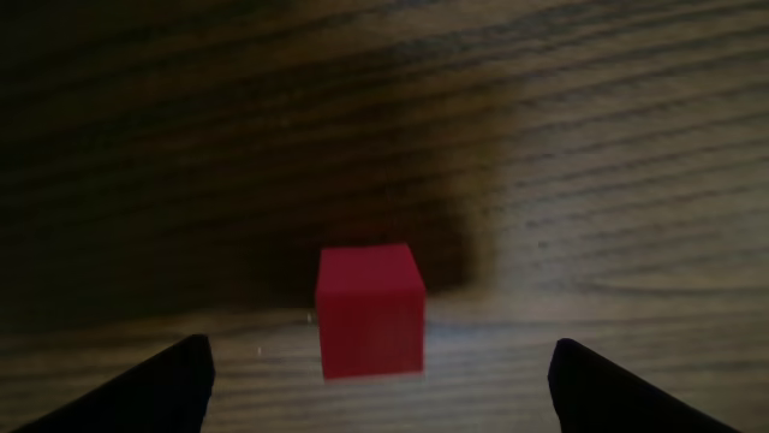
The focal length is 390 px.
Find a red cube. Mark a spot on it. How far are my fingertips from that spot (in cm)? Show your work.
Where the fingertips would meet: at (376, 361), depth ≈ 9.6 cm
Red cube: at (369, 294), depth ≈ 9.2 cm
Forward = object depth - fingertip depth = 9.2 - 9.6 = -0.4 cm
Right of the fingertips ≈ -0.2 cm
Down from the fingertips ≈ -1.8 cm
Total distance = √(forward² + right² + down²) = √((-0.4)² + (-0.2)² + (-1.8)²) = 1.9 cm
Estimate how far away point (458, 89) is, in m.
0.107
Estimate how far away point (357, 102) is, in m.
0.105
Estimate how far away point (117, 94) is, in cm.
10.0
